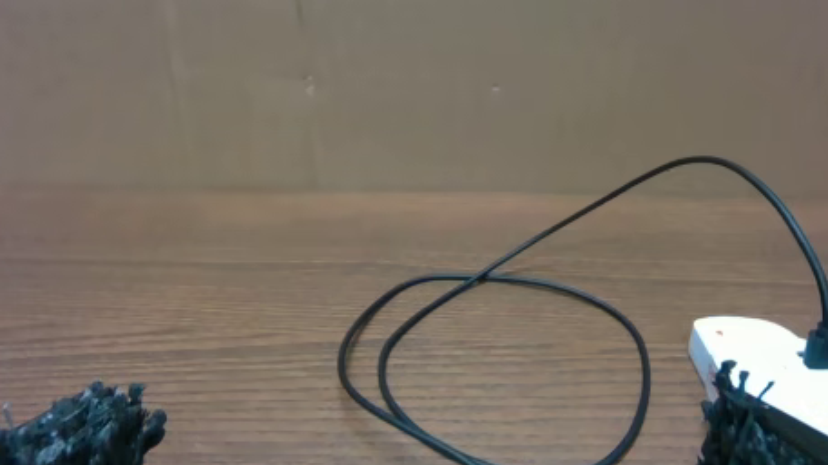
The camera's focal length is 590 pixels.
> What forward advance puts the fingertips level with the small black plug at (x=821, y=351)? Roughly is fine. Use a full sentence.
Measured along the approach axis, the fingertips are short of the small black plug at (x=821, y=351) by 16cm.
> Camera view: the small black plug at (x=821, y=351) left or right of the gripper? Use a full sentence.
To reach the small black plug at (x=821, y=351), the hand has to go right.
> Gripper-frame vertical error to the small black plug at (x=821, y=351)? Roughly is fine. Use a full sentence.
The TCP, moving up or down in the gripper frame to center on the small black plug at (x=821, y=351), needs to go 11cm down.
